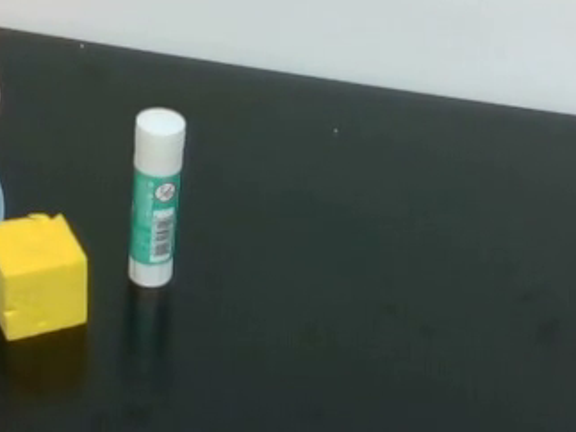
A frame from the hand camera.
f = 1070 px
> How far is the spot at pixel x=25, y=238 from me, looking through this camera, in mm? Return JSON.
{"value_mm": 379}
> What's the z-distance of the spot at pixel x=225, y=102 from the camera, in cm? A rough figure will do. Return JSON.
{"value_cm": 52}
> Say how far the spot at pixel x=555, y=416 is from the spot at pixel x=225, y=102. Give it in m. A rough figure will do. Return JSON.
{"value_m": 0.22}
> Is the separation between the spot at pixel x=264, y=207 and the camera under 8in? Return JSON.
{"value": false}
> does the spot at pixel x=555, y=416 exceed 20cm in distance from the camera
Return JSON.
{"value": true}
